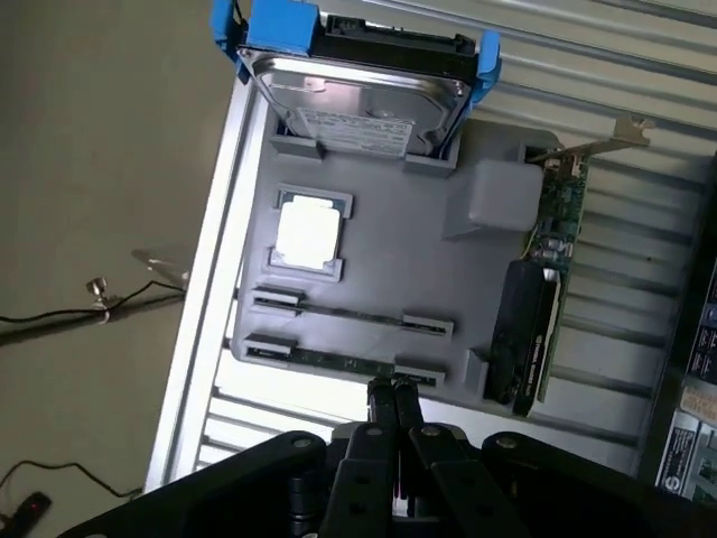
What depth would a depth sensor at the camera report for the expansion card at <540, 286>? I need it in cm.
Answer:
Around 25.2 centimetres.
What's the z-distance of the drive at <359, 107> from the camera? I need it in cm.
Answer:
Around 21.4 centimetres.
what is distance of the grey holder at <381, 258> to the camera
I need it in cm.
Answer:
Around 32.6 centimetres.
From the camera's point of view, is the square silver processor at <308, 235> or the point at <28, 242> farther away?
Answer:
The point at <28, 242>.
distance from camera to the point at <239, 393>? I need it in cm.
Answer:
Around 34.6 centimetres.
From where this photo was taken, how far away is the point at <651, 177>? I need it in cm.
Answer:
Around 32.6 centimetres.
